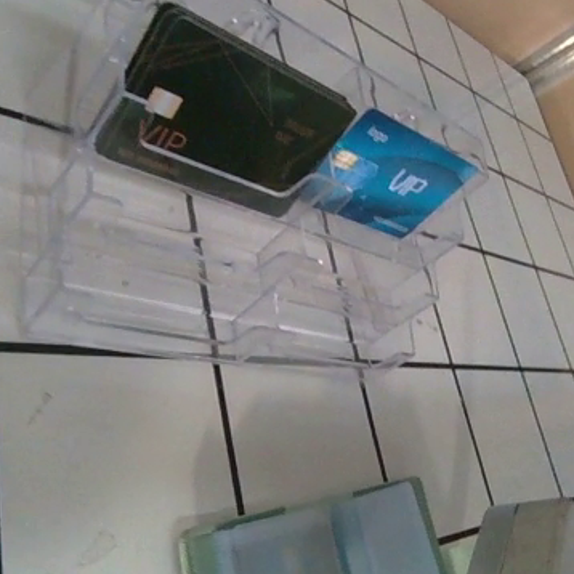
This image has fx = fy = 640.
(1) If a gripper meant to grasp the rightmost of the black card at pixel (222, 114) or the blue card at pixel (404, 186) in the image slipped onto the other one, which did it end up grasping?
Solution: the black card
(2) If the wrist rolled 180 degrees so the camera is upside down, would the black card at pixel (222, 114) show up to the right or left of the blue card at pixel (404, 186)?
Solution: right
